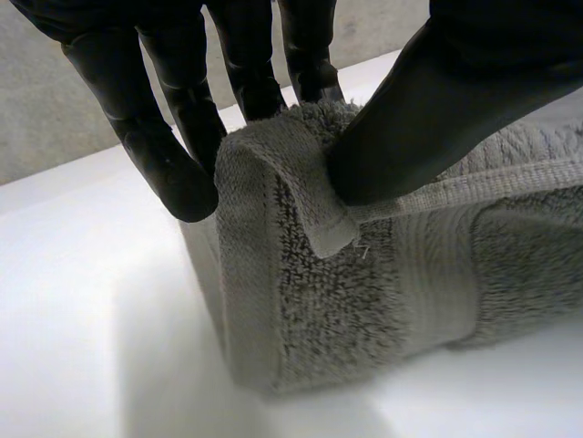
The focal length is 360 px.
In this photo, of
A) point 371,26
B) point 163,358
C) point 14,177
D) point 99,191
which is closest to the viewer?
point 163,358

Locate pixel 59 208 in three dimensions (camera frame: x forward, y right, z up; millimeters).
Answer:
(425, -279, 16)

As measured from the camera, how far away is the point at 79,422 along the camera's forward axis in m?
0.19

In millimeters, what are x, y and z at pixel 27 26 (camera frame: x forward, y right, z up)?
(511, -381, 281)

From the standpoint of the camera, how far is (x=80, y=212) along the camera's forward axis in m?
0.40

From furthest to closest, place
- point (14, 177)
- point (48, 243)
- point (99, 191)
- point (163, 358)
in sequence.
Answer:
1. point (14, 177)
2. point (99, 191)
3. point (48, 243)
4. point (163, 358)

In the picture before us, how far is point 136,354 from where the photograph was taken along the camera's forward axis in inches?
8.45

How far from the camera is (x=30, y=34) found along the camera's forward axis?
0.52 m

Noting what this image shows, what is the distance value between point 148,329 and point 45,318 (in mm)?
90

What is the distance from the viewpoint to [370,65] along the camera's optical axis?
75.1 centimetres

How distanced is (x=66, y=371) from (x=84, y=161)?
464 millimetres

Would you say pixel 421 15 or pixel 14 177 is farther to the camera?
pixel 421 15

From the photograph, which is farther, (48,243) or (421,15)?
(421,15)

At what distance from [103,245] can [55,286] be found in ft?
0.17

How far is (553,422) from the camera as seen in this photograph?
0.17 m

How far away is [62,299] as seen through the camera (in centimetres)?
27.0

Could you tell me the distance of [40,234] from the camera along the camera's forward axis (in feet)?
1.22

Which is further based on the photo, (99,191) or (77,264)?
(99,191)

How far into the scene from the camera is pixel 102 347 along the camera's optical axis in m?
0.22

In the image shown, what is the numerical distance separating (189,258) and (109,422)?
0.12 metres

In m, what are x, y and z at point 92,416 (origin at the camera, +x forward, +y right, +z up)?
(0.191, -0.108, -0.105)

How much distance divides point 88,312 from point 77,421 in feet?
0.27

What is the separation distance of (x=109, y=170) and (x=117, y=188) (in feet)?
0.28
